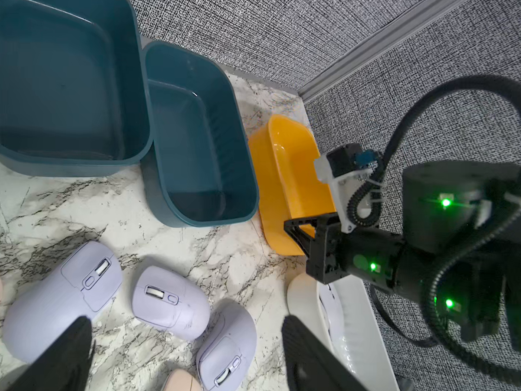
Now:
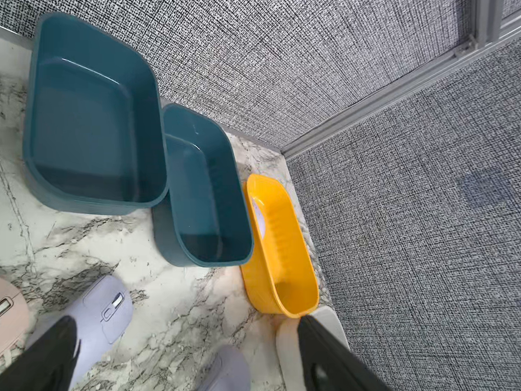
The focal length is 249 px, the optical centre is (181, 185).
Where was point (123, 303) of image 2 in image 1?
[108, 269]
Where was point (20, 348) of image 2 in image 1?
[0, 320]
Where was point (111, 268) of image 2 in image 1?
[98, 233]
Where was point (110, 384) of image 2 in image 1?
[103, 348]
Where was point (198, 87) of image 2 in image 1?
[193, 21]
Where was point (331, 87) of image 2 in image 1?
[360, 3]
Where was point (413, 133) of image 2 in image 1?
[463, 52]
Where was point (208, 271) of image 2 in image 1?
[210, 230]
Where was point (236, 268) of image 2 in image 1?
[243, 224]
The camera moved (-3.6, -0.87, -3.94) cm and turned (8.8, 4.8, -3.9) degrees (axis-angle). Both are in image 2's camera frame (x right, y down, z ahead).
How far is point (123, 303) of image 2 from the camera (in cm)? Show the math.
In image 1: (108, 269)
Lens distortion: small, but non-square pixels can throw off triangulation
Depth ≈ 26.6 cm
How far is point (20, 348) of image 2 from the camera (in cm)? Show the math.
In image 1: (0, 320)
Lens distortion: small, but non-square pixels can throw off triangulation
Depth ≈ 22.0 cm
